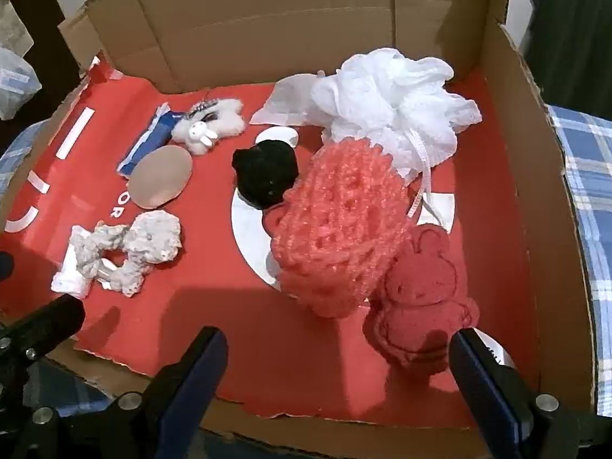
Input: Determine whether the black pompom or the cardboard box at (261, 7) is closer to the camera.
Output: The black pompom is closer to the camera.
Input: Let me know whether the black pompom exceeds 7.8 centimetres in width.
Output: nope
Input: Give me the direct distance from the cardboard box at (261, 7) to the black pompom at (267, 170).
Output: Just about 14.8 centimetres.
